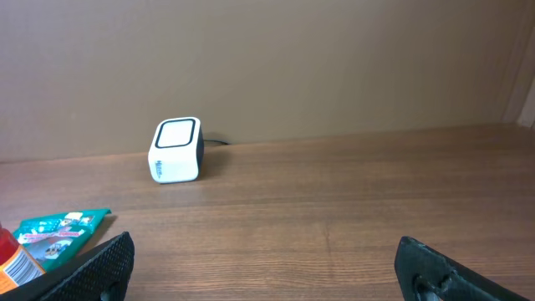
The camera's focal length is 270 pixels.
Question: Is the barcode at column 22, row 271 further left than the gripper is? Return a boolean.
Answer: true

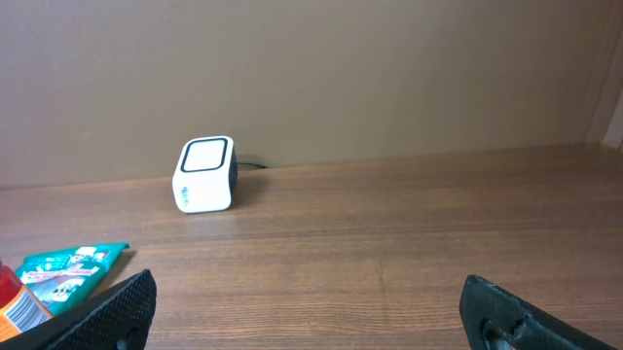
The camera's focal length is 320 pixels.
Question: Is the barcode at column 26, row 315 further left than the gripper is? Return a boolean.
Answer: true

